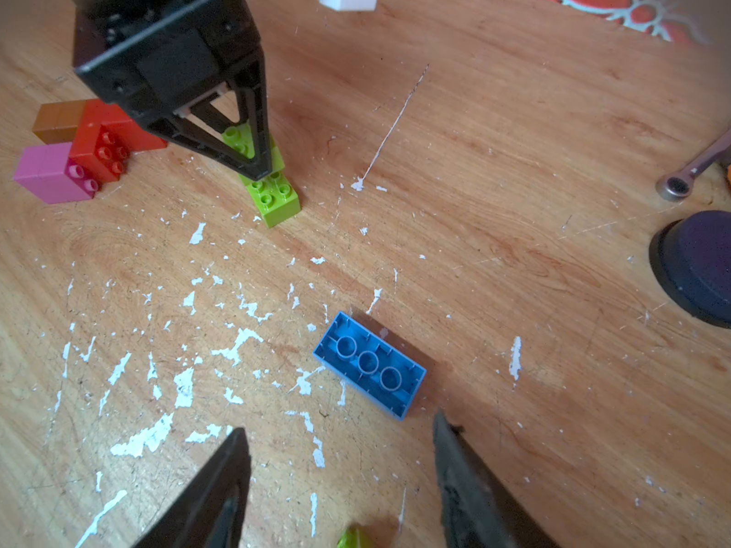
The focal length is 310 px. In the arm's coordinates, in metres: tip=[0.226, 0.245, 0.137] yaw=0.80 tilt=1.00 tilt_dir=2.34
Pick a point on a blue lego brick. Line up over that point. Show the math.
Blue lego brick: pixel (362, 358)
Spot straight below the gripper: (336, 453)
Offset right in the image: about 0.017 m
Offset up in the image: about 0.054 m
Image right, in the arm's axes = (cos(yaw), sin(yaw)) = (cos(0.80), sin(0.80)) = (0.697, 0.717)
Image up, in the arm's axes = (-sin(yaw), cos(yaw)) = (-0.717, 0.697)
Move = offset right * image right + offset up * image up = 0.017 * (0.697, 0.717) + 0.054 * (-0.717, 0.697) = (-0.027, 0.050) m
Goal = tip + move = (0.226, 0.245) + (-0.027, 0.050) = (0.199, 0.295) m
Length of the move = sqrt((-0.027)^2 + 0.050^2) = 0.057 m
Already lined up (within 0.02 m)? 0.057 >= 0.02, so no
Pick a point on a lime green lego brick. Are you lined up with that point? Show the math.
Lime green lego brick: pixel (274, 194)
Spot straight below the gripper: (336, 453)
Offset right in the image: about -0.057 m
Offset up in the image: about 0.179 m
Image right, in the arm's axes = (cos(yaw), sin(yaw)) = (cos(0.80), sin(0.80)) = (0.697, 0.717)
Image up, in the arm's axes = (-sin(yaw), cos(yaw)) = (-0.717, 0.697)
Move = offset right * image right + offset up * image up = -0.057 * (0.697, 0.717) + 0.179 * (-0.717, 0.697) = (-0.168, 0.084) m
Goal = tip + move = (0.226, 0.245) + (-0.168, 0.084) = (0.058, 0.329) m
Length of the move = sqrt((-0.168)^2 + 0.084^2) = 0.188 m
Lined up (within 0.02 m)? 0.188 >= 0.02, so no
